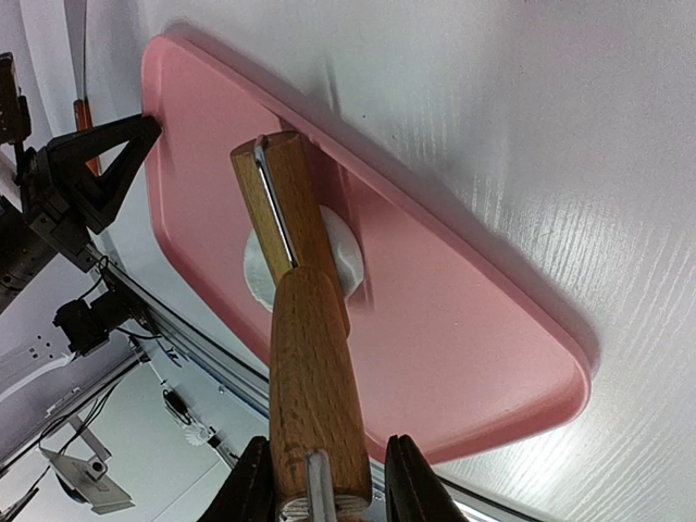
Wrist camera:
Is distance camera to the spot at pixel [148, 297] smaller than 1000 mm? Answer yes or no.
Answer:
Yes
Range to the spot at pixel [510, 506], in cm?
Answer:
22.5 cm
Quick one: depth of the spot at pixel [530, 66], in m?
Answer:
0.092 m
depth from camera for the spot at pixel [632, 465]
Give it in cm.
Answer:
13.5 cm
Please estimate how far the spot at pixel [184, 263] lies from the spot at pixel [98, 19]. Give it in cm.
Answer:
24.2 cm
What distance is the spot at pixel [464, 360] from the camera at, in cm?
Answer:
17.4 cm
